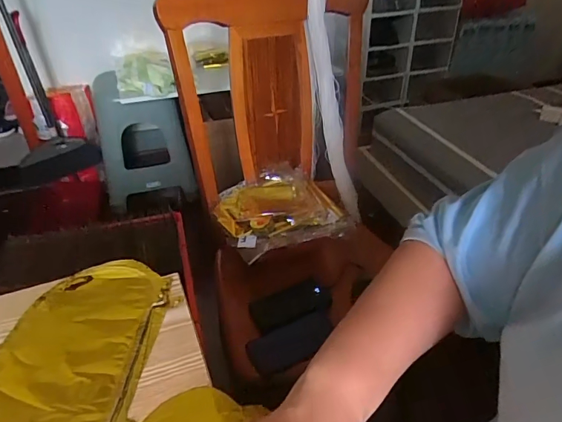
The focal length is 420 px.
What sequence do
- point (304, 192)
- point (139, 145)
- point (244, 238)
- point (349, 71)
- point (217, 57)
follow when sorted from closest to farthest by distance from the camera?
1. point (244, 238)
2. point (304, 192)
3. point (349, 71)
4. point (217, 57)
5. point (139, 145)

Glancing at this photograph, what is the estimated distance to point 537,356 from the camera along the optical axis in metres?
0.240

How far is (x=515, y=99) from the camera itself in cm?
182.7

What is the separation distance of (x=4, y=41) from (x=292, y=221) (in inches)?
58.08

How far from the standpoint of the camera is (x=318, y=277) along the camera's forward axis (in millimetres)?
901

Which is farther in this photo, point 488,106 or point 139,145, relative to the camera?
point 139,145

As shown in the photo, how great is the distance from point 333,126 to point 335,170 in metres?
0.116

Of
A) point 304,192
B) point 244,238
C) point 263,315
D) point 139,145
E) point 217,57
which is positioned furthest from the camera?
point 139,145

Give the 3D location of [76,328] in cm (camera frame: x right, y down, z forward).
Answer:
(-19.5, 11.2, 40.4)

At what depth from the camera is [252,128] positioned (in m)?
1.168

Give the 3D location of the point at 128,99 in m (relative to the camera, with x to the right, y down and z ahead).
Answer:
(-0.606, -0.440, 1.684)

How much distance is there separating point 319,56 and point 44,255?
0.780 meters

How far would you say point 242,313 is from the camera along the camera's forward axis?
48.20 inches

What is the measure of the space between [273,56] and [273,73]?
55mm

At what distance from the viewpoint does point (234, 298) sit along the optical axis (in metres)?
1.210

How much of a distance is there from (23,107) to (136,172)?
1.773ft

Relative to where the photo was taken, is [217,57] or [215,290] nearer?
[215,290]

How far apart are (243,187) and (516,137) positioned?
1.289m

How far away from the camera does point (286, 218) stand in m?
0.925

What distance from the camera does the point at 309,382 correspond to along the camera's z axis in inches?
12.28

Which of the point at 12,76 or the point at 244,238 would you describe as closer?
the point at 244,238

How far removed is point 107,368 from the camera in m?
0.374

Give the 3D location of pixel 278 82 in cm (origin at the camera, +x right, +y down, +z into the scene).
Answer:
(-0.8, -33.2, 110.2)
